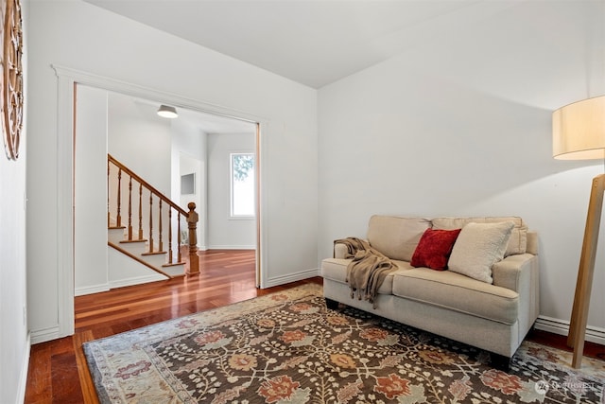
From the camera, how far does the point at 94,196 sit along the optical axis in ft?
11.3

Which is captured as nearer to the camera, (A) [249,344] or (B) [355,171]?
(A) [249,344]

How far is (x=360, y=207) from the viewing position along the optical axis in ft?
11.8

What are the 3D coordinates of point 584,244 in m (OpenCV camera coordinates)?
(1.89, 0.29, 1.92)

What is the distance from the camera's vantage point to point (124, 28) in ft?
8.26

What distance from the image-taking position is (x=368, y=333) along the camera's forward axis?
7.25 ft

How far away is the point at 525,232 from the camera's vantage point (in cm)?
221

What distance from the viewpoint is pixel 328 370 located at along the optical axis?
172cm

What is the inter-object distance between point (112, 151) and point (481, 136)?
4.75m

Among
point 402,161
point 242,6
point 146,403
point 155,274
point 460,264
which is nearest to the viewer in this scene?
point 146,403

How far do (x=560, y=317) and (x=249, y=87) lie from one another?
366 cm

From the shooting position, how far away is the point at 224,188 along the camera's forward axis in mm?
6719

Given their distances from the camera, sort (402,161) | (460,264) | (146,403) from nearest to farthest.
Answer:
(146,403) → (460,264) → (402,161)

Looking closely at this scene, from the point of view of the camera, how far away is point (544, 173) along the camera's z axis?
2.27 m

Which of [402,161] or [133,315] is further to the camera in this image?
[402,161]

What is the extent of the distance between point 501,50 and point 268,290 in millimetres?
3298

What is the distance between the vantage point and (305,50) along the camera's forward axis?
3.12 m

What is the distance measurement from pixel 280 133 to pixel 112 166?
8.71ft

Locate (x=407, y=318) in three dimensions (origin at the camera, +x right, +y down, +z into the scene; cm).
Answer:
(79, 87, 214)

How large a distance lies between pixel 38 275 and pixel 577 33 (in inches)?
173

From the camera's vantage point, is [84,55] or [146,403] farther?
[84,55]

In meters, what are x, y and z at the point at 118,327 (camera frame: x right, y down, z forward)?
(-1.53, 1.05, 2.39)

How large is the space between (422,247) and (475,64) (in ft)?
5.77
